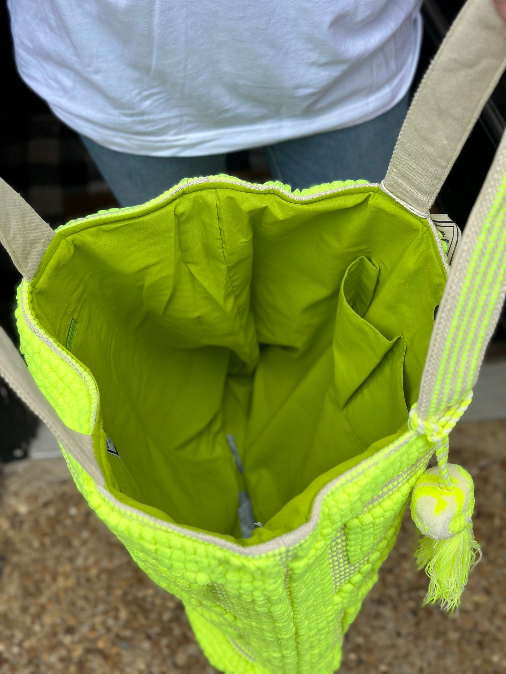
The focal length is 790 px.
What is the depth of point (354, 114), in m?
0.881
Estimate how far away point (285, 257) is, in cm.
94.6
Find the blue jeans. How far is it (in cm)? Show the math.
Location: (281, 160)
Opposite edges: (105, 178), (394, 143)
Apparent span = √((394 - 105)² + (178 - 143)²) = 291 px
True span ≈ 34.9 cm
Depth = focal length · true span / apparent span = 790 · 34.9 / 291 = 94.7 cm
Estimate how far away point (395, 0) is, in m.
0.839
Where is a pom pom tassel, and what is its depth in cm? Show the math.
Location: (444, 531)
Opposite edges: (444, 462), (447, 609)
Apparent span = √((447 - 444)² + (609 - 462)²) = 147 px
True span ≈ 13.8 cm
Depth = focal length · true span / apparent span = 790 · 13.8 / 147 = 74.2 cm
